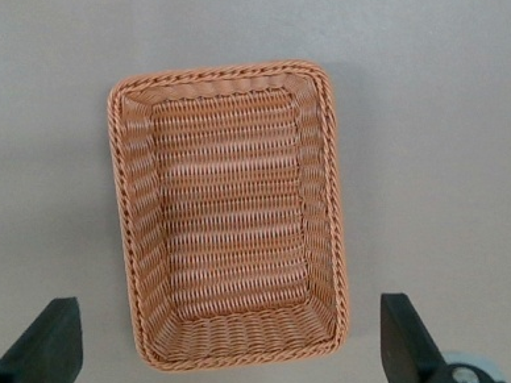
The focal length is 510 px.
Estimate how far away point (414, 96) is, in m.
0.616
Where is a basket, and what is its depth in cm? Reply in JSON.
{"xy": [225, 170], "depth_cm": 61.5}
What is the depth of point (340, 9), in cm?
60.4
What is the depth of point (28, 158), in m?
0.613
